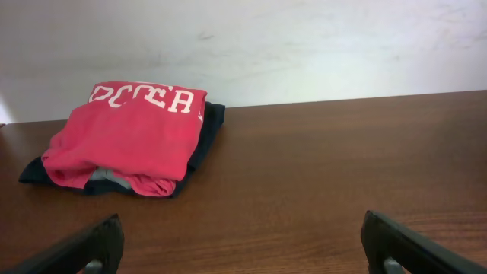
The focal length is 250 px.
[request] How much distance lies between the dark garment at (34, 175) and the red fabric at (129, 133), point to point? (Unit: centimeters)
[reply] Roughly 19.1 centimeters in a straight line.
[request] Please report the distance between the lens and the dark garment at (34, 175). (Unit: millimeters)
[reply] Depth: 389 millimeters.
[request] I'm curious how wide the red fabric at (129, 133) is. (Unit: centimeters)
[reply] About 20.0 centimeters.
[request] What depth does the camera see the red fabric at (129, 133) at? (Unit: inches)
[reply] I'd estimate 13.6 inches.
